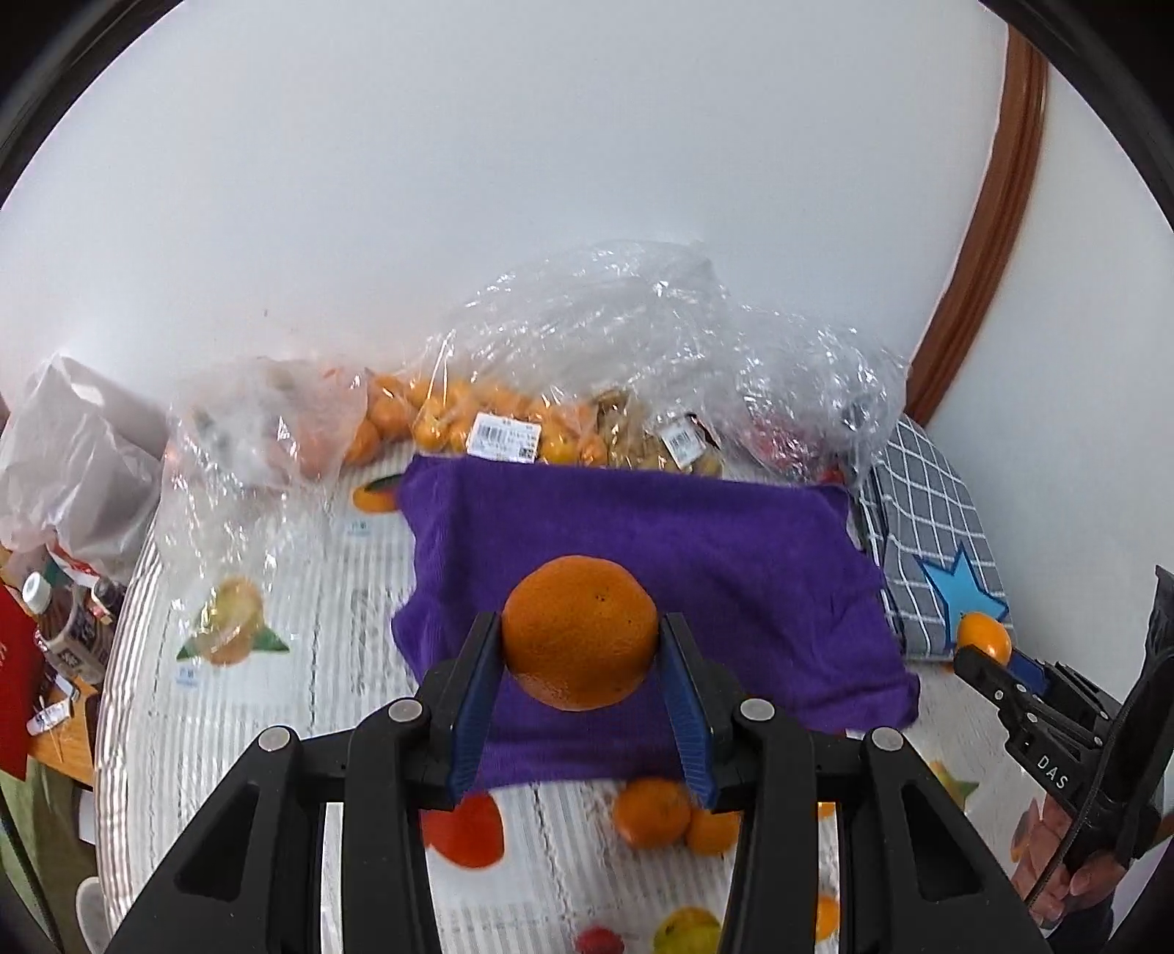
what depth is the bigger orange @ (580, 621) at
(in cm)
10.5cm, roughly.
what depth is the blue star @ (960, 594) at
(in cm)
35.3cm, roughly.
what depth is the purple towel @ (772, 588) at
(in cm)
33.8cm, roughly.
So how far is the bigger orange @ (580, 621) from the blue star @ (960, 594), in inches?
My estimate is 19.1in.
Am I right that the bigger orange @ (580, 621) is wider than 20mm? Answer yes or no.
yes
